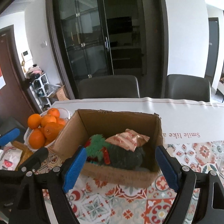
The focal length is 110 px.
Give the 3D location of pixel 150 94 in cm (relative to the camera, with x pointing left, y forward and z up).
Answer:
(-62.2, 164.5, 30.1)

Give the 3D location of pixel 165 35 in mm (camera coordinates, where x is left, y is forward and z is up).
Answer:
(-581, 866, 895)

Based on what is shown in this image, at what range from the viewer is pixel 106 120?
29.6cm

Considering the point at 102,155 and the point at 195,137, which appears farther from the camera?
the point at 195,137

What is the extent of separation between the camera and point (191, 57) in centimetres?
92.3

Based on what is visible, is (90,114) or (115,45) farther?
(115,45)

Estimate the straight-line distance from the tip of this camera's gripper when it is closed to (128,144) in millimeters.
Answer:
83

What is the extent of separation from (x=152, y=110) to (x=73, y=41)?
1463 millimetres

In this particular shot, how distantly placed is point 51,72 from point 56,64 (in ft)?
0.650

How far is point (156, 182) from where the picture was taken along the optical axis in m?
0.236

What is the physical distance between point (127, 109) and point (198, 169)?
0.408 m

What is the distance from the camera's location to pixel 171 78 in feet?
1.789

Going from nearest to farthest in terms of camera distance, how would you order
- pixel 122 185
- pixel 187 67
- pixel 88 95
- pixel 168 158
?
pixel 168 158, pixel 122 185, pixel 88 95, pixel 187 67

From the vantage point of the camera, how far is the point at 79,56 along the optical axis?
136.8 centimetres

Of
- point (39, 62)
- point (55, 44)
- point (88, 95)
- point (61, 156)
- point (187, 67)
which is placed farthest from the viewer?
point (39, 62)

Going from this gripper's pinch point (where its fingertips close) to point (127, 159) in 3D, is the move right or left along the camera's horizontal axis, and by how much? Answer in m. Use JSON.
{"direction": "right", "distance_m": 0.022}

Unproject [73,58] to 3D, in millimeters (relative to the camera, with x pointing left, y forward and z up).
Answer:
(603, 1403, 816)

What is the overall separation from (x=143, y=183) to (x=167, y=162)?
0.484 ft

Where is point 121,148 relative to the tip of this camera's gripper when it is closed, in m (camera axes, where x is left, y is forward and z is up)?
(-0.012, 0.115, -0.042)

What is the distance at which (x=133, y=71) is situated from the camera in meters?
1.528

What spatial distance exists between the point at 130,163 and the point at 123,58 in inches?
60.56

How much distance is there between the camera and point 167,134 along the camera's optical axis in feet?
1.191

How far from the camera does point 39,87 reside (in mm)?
1458

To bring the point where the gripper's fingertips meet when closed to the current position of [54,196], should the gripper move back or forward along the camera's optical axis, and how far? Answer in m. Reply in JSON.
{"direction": "back", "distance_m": 0.080}

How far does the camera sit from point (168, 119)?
1.372ft

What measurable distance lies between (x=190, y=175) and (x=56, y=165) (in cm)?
41.9

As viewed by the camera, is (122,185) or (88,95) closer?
(122,185)
